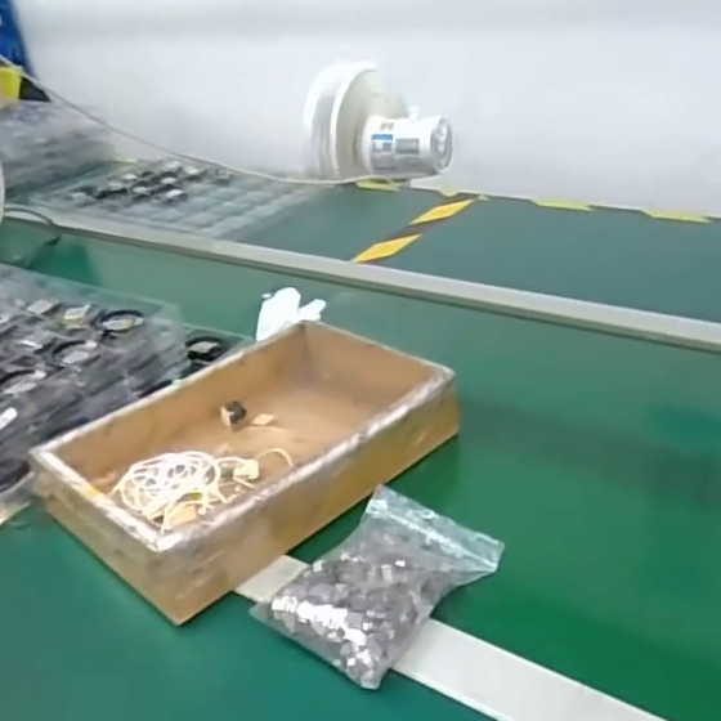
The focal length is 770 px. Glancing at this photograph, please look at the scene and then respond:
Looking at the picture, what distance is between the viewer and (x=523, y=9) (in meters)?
1.78

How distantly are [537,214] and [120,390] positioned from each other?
704 millimetres

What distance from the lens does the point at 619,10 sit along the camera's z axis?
5.465 ft

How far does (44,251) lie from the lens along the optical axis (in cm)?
118.1

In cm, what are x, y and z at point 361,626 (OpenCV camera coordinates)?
(0.0, 14.7, 42.4)

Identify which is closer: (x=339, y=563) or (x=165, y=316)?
(x=339, y=563)

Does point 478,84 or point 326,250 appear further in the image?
point 478,84

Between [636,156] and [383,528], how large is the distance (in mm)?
1620

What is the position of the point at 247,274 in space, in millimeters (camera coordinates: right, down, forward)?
(-165, -125, 1123)

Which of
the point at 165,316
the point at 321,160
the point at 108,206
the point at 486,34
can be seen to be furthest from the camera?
the point at 486,34

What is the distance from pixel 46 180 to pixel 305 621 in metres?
1.32

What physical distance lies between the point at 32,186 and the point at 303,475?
1232 millimetres

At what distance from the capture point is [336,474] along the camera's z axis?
52.6 cm

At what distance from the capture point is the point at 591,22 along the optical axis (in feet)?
5.60

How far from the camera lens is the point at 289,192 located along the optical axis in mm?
1304

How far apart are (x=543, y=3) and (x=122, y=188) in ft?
3.44

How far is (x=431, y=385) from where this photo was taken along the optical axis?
23.15 inches

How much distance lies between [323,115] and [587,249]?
576 millimetres

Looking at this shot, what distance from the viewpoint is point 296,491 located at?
0.50 metres

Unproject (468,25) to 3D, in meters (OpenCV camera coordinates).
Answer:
(0.264, -0.824, 1.883)

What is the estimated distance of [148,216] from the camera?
48.81 inches

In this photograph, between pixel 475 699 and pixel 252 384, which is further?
pixel 252 384

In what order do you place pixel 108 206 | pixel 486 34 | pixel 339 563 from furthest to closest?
pixel 486 34 > pixel 108 206 > pixel 339 563
